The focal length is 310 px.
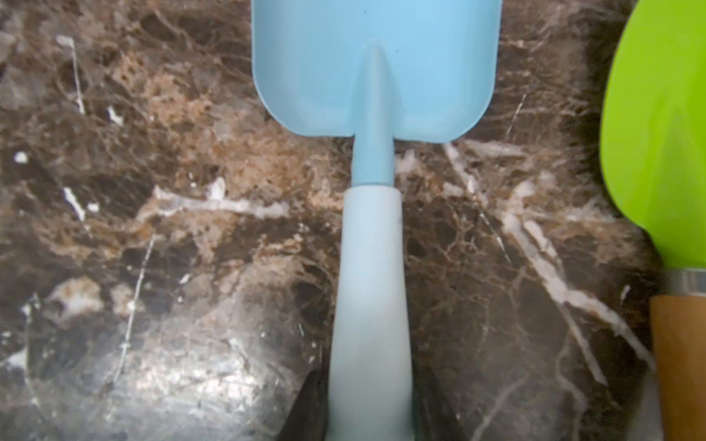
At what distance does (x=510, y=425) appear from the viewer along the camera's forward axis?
4.03 inches

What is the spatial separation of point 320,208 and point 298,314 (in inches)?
1.27

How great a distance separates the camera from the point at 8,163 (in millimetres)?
102

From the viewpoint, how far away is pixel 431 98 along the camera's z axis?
96mm

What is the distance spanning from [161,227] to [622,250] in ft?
0.509

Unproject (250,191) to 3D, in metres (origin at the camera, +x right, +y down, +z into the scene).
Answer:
(-0.033, -0.009, 0.103)

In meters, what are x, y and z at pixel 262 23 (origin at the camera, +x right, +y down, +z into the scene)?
(-0.029, -0.059, 0.099)

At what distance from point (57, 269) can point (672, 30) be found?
20.9 centimetres

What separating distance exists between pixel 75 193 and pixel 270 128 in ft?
0.207

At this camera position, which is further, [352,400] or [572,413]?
[572,413]

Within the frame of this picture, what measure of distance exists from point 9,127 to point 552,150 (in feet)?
0.579

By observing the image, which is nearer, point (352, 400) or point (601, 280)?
point (352, 400)

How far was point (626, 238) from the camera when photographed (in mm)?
104

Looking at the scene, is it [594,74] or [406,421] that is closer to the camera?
[406,421]

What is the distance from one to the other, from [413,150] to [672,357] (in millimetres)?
97

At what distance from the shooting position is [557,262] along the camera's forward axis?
0.103 meters

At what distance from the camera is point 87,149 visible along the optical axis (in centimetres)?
10.2

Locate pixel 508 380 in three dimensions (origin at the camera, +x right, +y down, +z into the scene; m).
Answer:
(0.052, 0.050, 0.102)

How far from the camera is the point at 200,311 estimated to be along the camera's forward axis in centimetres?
10.2

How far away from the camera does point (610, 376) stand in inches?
4.05

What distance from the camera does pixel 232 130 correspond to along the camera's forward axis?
0.103 meters
